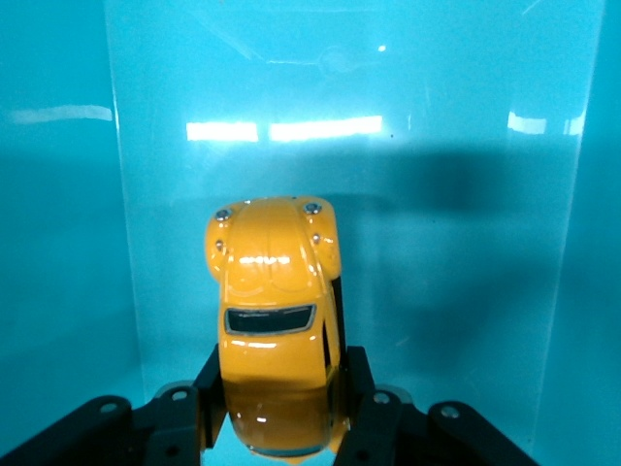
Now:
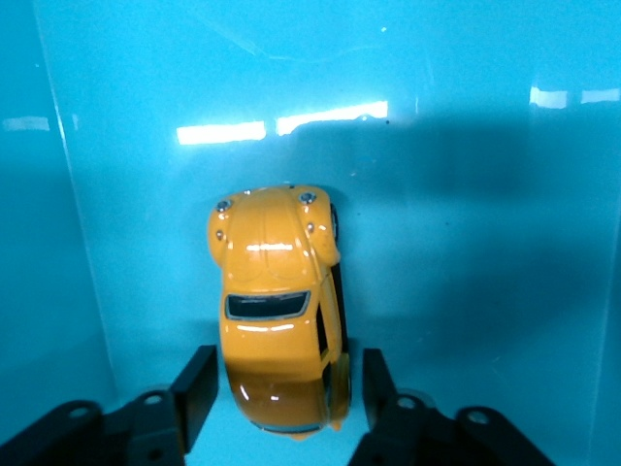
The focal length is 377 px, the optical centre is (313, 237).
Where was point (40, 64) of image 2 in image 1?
[105, 65]
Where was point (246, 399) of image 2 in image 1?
moved
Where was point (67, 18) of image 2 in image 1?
[131, 30]
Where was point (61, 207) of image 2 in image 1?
[110, 186]
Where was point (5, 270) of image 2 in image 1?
[69, 234]
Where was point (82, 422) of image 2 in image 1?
on the gripper
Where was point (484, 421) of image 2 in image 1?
on the gripper
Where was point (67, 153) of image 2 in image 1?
[118, 141]
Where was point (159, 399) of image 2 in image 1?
on the gripper
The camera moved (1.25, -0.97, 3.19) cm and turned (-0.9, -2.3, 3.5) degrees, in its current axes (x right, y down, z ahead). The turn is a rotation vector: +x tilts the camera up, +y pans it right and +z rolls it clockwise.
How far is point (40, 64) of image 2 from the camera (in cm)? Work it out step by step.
In image 1: (105, 65)
Lens distortion: small
With the camera's turn undone = (105, 65) rotated by (0.9, 2.3, -3.5) degrees = (113, 74)
Disparity in x = 113 − 40 = 73 px
Pixels from centre = 113 − 313 = -200 px
Depth = (focal length × move right − pixels from centre × move ahead) / disparity = (377 × 1.25 − (-200) × 3.19) / 73 = (471.25 − (-638)) / 73 = 1109.25 / 73 = 15.2 cm
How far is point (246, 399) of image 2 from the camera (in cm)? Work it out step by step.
In image 1: it moved, so can't triangulate
Depth ≈ 13.0 cm
